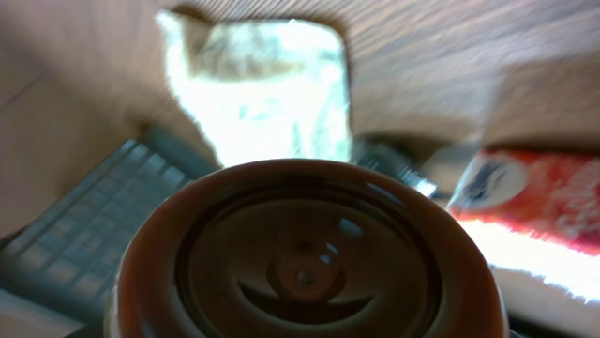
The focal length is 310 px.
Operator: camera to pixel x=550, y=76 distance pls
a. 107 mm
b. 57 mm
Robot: a.
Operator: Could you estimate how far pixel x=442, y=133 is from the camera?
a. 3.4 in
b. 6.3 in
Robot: b.
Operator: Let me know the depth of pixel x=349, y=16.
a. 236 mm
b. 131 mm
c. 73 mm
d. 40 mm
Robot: b.
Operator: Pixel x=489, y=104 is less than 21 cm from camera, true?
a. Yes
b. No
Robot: a.
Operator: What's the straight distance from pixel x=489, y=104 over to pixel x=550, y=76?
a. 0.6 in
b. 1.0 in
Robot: b.
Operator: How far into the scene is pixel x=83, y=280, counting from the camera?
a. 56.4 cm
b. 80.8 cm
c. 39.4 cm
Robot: c.
